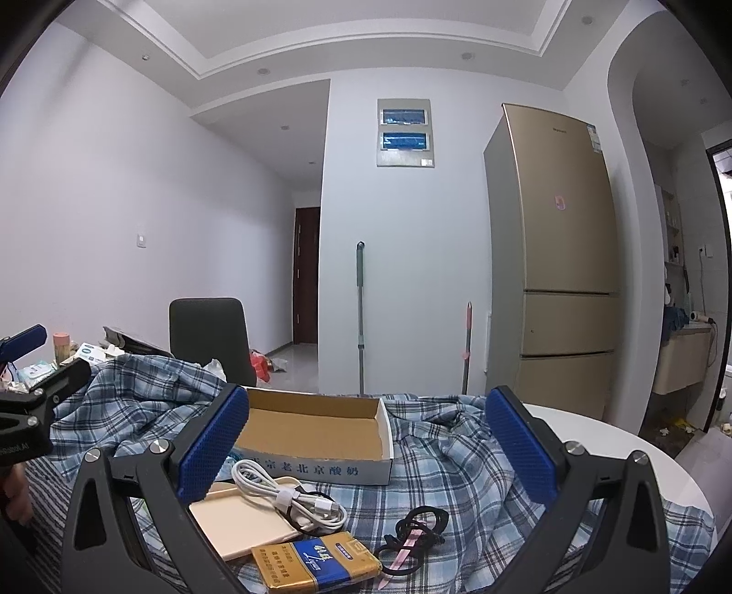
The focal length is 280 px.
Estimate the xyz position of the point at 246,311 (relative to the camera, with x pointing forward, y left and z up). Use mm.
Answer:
(3029, 1356, -68)

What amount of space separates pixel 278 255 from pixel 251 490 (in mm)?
3902

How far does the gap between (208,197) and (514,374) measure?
2.696m

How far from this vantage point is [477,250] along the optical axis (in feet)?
4.640

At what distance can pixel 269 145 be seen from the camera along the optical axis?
2550 millimetres

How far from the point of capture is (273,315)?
148.15 inches

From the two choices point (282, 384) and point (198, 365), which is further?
point (282, 384)

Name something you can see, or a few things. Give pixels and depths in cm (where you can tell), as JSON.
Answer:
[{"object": "fridge", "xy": [557, 255], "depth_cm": 88.8}, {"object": "cigarette pack", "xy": [315, 564]}, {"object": "white cable", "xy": [293, 497]}]

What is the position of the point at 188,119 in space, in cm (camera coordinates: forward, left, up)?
(163.9, 149.6, 157.5)

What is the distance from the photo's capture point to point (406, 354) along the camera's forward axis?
1493mm

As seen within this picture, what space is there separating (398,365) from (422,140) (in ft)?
4.276

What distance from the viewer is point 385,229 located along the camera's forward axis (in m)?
1.486

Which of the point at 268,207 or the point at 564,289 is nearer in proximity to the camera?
the point at 564,289

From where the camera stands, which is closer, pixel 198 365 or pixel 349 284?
pixel 198 365

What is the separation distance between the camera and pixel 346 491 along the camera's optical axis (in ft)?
0.853

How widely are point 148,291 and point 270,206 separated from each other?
228.0 centimetres

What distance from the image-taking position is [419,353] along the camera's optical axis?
4.869 feet

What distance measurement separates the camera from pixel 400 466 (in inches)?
12.57
